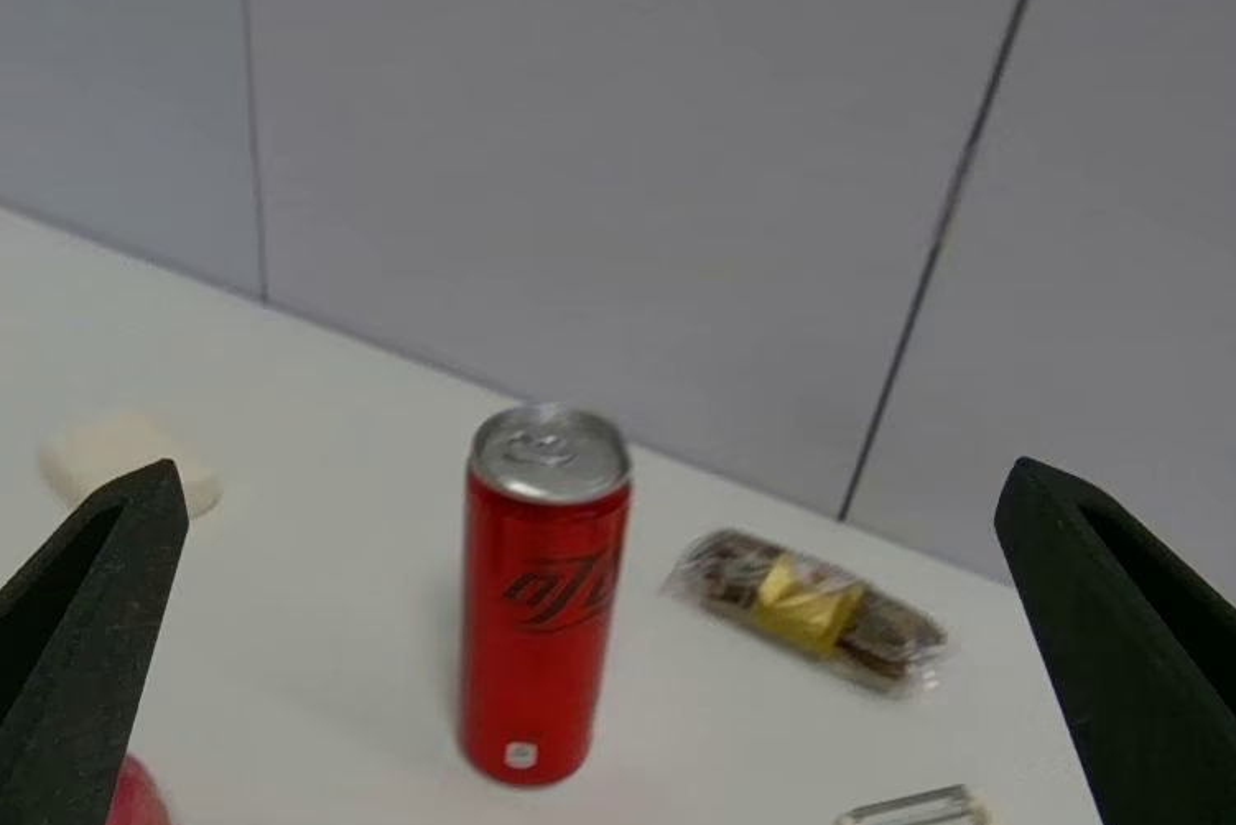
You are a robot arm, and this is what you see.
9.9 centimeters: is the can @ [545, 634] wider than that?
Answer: No.
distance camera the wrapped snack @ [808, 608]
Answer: Approx. 48.8 centimeters.
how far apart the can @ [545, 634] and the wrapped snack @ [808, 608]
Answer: Approx. 17.4 centimeters.
